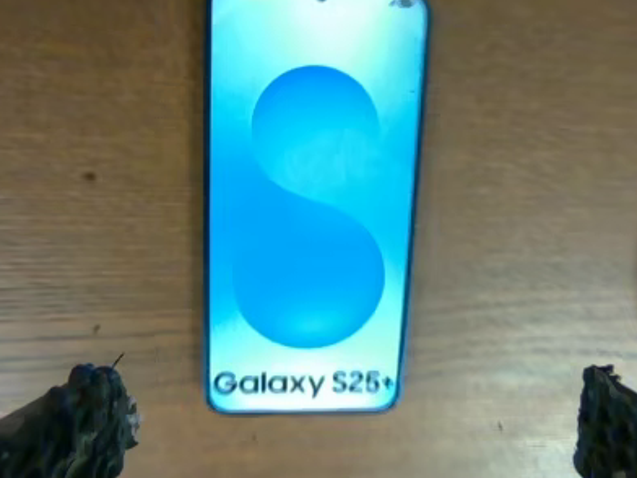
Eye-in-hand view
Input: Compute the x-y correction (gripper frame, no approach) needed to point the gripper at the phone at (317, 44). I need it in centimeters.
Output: Left: 1.5 centimetres; up: 4.5 centimetres.
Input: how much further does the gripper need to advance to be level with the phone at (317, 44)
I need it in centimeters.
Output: About 11.7 centimetres.
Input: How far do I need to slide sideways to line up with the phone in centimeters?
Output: Left: 1.5 centimetres.
